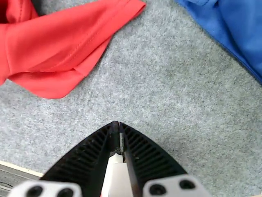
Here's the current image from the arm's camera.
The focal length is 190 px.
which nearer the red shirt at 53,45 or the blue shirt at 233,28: The red shirt.
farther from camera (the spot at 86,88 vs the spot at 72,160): The spot at 86,88.
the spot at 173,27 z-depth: 18.2 cm.
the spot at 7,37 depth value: 13.8 cm.
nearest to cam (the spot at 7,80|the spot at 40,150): The spot at 7,80.
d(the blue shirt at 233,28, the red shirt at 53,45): 16.3 cm.
